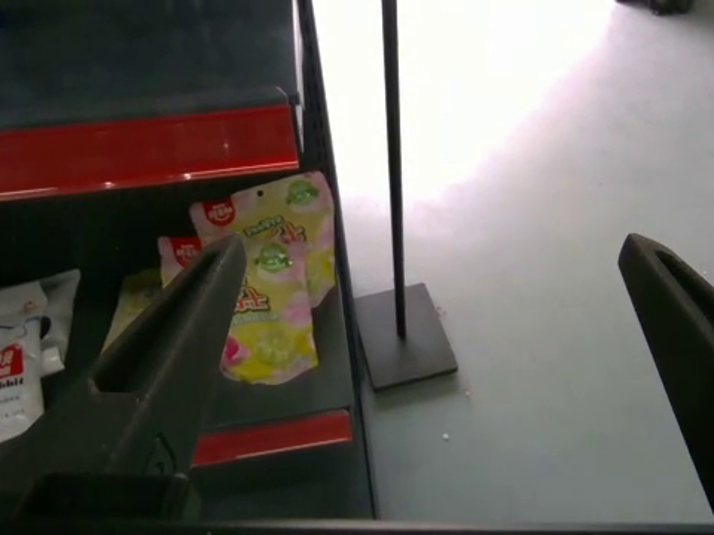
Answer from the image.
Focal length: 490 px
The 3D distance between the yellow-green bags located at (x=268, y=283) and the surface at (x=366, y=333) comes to 0.70 meters.
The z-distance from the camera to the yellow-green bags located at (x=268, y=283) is 0.55 meters.
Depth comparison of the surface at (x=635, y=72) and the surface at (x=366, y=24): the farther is the surface at (x=366, y=24).
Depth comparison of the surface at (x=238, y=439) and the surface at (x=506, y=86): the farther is the surface at (x=506, y=86).
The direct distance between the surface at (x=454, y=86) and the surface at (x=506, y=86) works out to 0.21 meters.
